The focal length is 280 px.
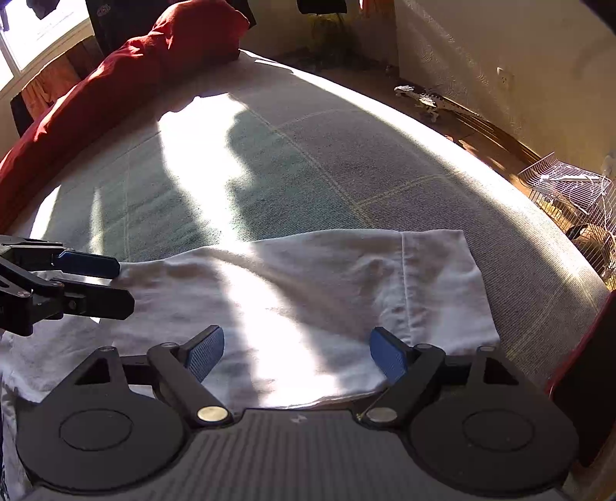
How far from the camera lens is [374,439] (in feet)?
0.165

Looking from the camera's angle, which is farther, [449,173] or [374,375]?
[449,173]

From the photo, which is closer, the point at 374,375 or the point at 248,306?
the point at 374,375

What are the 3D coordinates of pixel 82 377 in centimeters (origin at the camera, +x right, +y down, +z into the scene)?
(-6.4, 3.3, 6.3)

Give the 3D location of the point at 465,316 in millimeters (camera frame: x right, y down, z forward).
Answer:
(95, 29, 142)

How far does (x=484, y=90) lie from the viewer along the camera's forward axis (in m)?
0.860

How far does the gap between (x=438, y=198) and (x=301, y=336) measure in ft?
0.489

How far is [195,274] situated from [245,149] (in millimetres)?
155

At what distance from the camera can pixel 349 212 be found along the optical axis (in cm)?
20.3

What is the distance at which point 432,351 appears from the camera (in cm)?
8.8

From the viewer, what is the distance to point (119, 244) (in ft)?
0.794

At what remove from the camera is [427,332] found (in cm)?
14.2

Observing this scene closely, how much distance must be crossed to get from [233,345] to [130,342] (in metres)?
0.084

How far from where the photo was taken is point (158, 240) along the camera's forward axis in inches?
9.04

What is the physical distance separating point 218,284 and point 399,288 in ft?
0.378

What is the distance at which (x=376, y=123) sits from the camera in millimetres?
281

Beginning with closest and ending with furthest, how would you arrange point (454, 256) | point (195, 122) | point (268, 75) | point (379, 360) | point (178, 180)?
point (379, 360) → point (454, 256) → point (178, 180) → point (195, 122) → point (268, 75)
